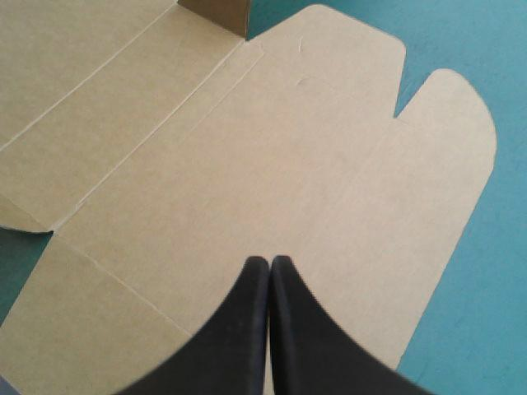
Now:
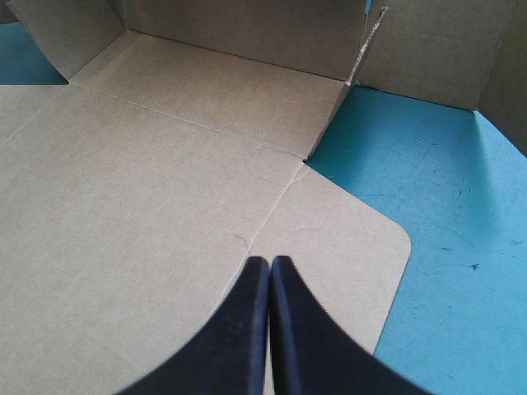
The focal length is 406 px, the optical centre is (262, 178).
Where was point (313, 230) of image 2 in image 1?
hidden
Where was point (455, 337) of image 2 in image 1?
hidden
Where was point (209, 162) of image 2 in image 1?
[156, 189]
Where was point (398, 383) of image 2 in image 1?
on the gripper
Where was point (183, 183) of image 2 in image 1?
[131, 210]
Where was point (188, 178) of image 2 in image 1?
[136, 205]
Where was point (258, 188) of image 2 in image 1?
[202, 220]
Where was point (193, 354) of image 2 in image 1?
on the gripper
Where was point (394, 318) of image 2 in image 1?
hidden
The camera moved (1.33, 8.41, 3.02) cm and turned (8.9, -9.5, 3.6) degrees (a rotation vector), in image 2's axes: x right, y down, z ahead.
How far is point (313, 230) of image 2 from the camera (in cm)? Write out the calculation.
In image 1: hidden, so can't triangulate
Depth by eye ≈ 28.9 cm
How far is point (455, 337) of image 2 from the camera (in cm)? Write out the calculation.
In image 1: hidden, so can't triangulate
Depth by eye ≈ 23.7 cm
